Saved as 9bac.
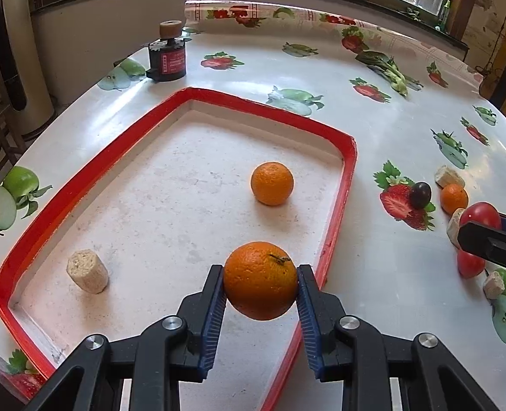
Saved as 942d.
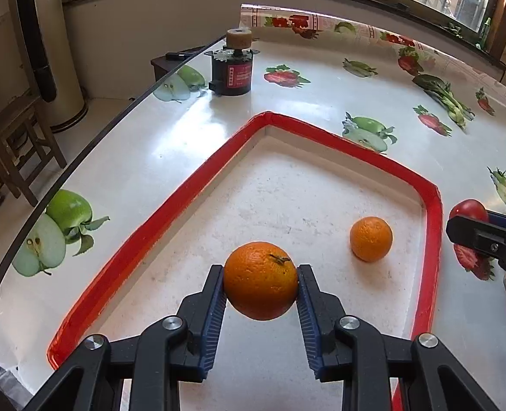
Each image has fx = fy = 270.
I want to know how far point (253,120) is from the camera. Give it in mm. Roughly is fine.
~260mm
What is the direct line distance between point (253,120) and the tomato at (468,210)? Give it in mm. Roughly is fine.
~211mm
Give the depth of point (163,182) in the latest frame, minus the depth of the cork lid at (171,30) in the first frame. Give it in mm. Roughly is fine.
-67mm
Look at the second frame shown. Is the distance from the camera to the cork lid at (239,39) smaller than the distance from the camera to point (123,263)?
no
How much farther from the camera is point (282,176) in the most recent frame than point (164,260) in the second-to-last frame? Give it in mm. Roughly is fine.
71mm
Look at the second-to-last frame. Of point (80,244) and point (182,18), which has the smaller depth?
point (80,244)
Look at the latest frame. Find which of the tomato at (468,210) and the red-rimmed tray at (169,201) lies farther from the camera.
the red-rimmed tray
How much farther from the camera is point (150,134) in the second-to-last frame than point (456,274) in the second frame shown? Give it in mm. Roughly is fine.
65mm
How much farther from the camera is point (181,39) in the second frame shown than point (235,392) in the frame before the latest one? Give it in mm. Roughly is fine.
1156mm
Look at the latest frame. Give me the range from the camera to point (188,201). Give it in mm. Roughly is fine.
~211mm
